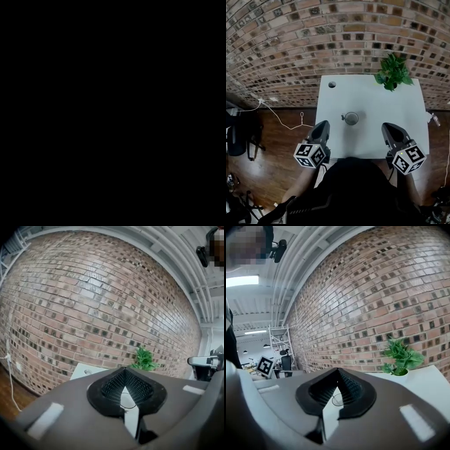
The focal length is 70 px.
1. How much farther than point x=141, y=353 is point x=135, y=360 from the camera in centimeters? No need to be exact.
10 cm.
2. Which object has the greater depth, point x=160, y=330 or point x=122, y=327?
Point x=160, y=330.
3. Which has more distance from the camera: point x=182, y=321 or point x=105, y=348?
Point x=182, y=321.
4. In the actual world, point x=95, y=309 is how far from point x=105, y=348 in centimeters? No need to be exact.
31 cm.
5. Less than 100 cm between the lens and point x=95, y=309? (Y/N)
Y.
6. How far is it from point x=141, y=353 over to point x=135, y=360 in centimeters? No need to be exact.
14 cm.
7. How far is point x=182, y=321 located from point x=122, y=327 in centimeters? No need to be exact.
112 cm.
